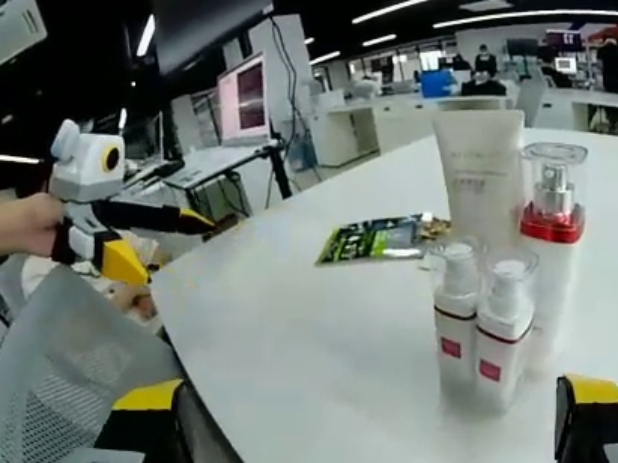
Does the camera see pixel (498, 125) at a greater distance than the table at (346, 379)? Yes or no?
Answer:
no
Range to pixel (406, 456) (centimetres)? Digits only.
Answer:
16.6
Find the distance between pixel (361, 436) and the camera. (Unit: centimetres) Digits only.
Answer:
19.3
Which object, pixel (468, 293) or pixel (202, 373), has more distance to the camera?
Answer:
pixel (202, 373)
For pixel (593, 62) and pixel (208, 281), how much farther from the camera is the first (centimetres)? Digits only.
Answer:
223.8
